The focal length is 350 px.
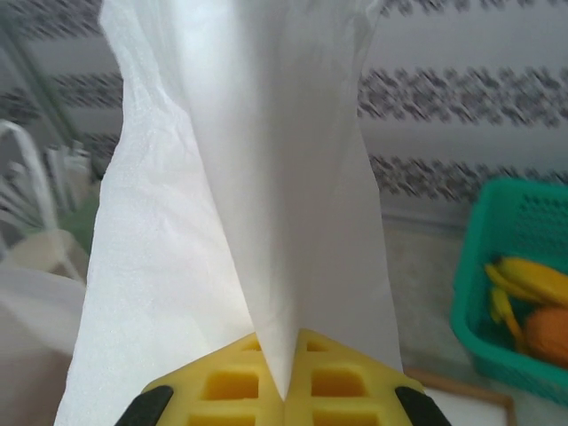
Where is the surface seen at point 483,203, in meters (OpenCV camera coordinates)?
(0.246, -0.016, 0.429)

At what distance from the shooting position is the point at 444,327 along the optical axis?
43.0 cm

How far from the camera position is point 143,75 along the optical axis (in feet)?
0.391

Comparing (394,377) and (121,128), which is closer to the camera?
(394,377)

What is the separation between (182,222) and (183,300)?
25 millimetres

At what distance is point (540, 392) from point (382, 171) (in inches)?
13.46

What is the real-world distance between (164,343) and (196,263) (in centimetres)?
2.7

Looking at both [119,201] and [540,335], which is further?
[540,335]

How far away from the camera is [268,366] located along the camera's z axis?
6.9 cm

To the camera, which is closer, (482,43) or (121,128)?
(482,43)

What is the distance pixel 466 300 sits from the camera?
0.337m

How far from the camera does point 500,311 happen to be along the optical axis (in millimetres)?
393

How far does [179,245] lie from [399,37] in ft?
1.386

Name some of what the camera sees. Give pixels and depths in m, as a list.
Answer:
- creased white paper sheet (240, 178): 0.074 m

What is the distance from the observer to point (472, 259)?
1.215 feet

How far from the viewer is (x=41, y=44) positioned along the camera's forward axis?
66.9cm

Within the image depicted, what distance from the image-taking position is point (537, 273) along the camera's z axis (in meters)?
0.372

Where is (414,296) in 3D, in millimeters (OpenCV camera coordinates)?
(176, 108, 468)
